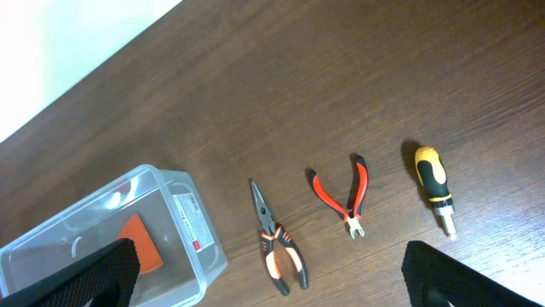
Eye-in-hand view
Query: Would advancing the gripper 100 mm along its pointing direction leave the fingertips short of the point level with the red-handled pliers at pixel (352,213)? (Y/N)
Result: Y.
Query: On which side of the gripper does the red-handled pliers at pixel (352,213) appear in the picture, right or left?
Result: Right.
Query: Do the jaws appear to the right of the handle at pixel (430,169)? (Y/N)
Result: N.
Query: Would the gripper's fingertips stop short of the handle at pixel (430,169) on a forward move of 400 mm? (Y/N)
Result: N.
